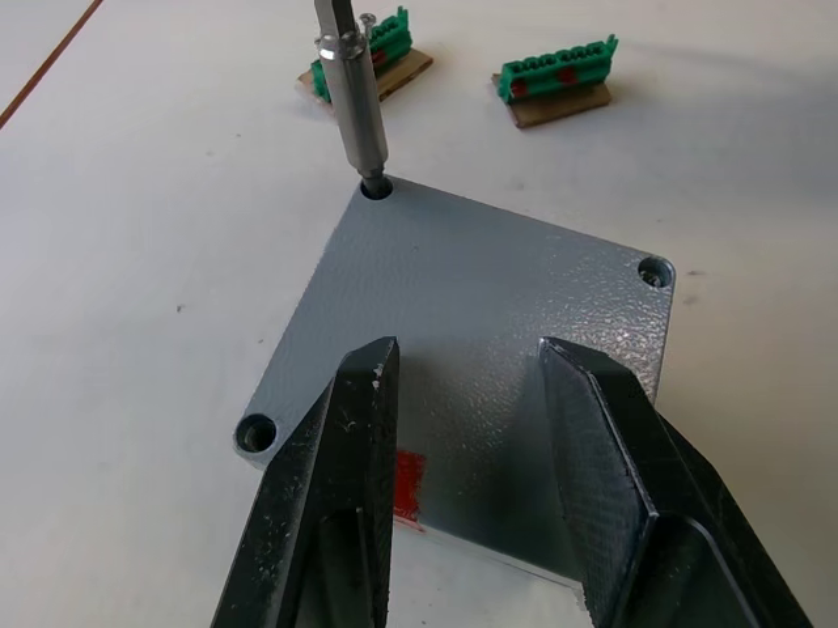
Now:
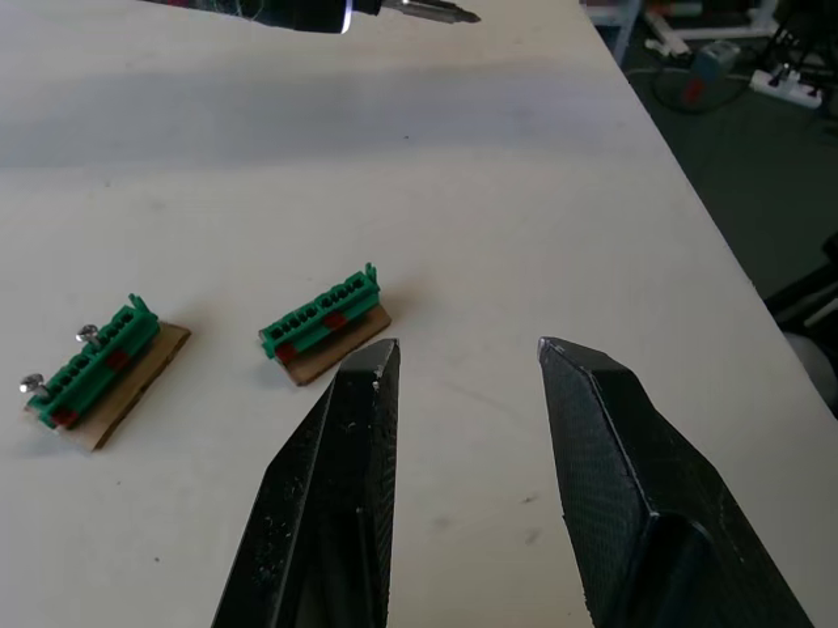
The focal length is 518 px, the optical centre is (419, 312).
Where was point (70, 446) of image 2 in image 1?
[326, 115]
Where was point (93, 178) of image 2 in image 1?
out of view
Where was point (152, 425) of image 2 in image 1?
[391, 121]
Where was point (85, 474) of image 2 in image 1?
[335, 138]
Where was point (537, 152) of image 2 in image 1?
out of view
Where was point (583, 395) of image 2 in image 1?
on the gripper
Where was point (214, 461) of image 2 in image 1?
[436, 160]
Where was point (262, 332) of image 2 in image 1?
[506, 66]
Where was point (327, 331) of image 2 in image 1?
[559, 84]
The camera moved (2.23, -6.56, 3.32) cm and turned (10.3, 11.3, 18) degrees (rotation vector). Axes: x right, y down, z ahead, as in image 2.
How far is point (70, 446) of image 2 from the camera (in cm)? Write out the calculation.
Match in image 1: (326, 115)
Lens distortion: small
With the camera's turn undone = (326, 115) rotated by (-10.3, -11.3, -18) degrees = (179, 260)
Shift in y = 260 - 446 = -186 px
Pixels from centre = 260 - 312 = -52 px
Depth = (focal length * move down - pixels from centre * move ahead) / shift = (518 * (-6.56) - (-52) * 3.32) / (-186) = (-3398.08 - (-172.64)) / (-186) = -3225.44 / (-186) = 17.3 cm
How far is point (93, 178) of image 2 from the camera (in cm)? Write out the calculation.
Match in image 1: out of view, so can't triangulate
Estimated depth: about 24.2 cm
